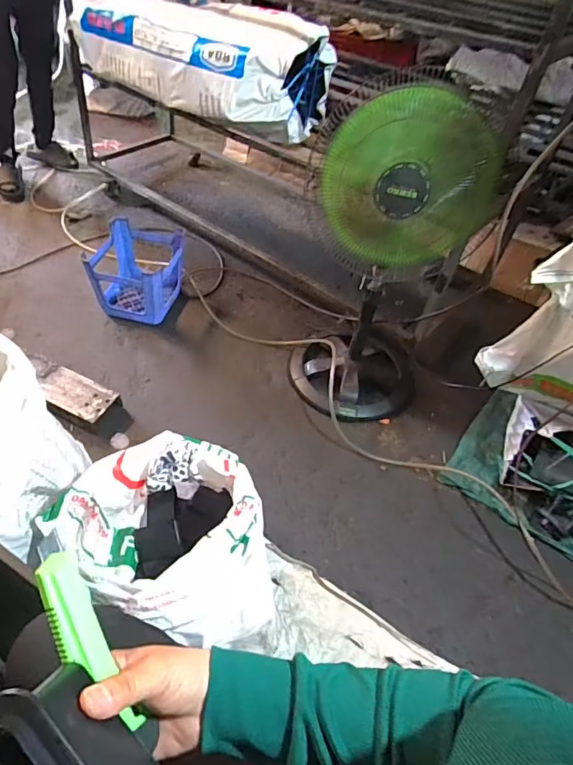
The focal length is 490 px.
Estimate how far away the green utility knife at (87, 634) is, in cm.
33.8
